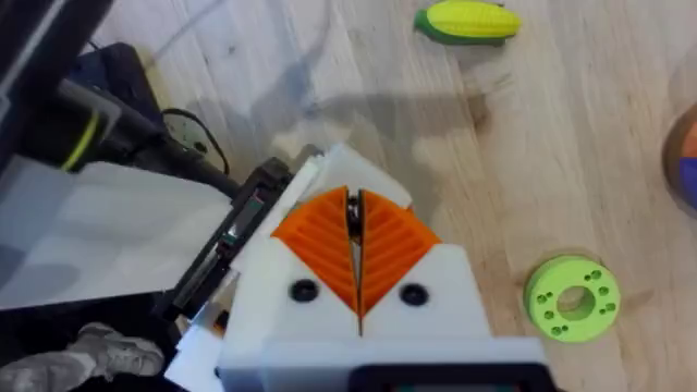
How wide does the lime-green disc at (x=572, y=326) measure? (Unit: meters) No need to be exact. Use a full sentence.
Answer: A grasp on the lime-green disc at (x=572, y=326) requires a jaw opening of about 0.09 meters.
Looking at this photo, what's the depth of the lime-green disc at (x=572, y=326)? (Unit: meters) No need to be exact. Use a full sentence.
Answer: The camera is separated from the lime-green disc at (x=572, y=326) by 0.40 meters.
